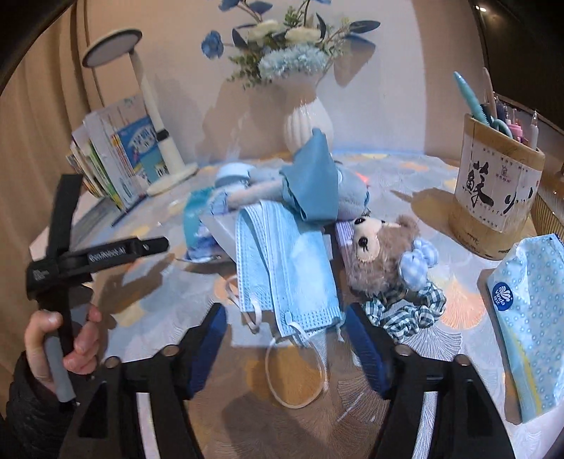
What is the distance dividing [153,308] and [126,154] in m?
0.413

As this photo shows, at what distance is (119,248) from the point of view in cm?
14.7

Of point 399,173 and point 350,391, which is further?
point 399,173

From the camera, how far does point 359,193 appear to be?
0.177 metres

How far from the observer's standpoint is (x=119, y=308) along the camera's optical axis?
0.206 metres

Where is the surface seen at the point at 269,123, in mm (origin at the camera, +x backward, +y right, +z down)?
(-410, -32, -269)

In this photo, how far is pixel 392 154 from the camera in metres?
0.319

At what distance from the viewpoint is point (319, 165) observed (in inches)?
6.30

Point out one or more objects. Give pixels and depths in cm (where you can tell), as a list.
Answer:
- small teddy bear (380, 254): 12.3 cm
- gingham scrunchie (405, 307): 13.4 cm
- tissue pack (528, 318)
- wooden pen holder (493, 191)
- desk lamp (155, 117): 38.8 cm

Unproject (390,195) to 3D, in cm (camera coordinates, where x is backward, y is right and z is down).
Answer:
(-24.3, 13.3, -6.7)

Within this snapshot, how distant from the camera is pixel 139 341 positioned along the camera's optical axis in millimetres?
168

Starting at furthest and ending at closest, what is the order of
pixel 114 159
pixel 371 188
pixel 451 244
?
pixel 114 159, pixel 371 188, pixel 451 244

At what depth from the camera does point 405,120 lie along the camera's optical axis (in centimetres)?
33.2

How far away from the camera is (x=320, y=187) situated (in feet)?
0.515

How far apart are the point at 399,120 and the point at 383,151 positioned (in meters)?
0.104

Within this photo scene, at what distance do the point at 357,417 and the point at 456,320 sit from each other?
101 mm

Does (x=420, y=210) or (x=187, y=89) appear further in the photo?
(x=187, y=89)

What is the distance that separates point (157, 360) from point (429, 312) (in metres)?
0.160
